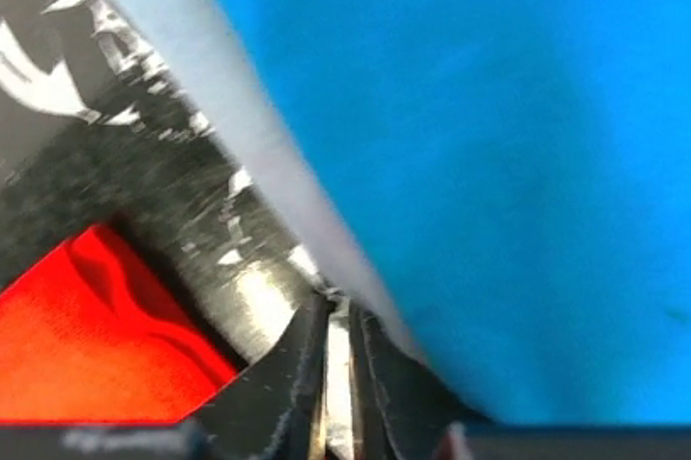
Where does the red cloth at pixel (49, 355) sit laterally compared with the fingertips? 67 mm to the left.
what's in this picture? A dark gripper points at a shiny black surface, with a folded piece of red fabric at lower left and a large bright blue item with a pale edge on the right.
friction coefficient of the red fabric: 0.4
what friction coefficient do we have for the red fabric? The red fabric's friction coefficient is 0.4.
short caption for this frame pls Gripper above red and blue items
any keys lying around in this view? No, there are no keys in view.
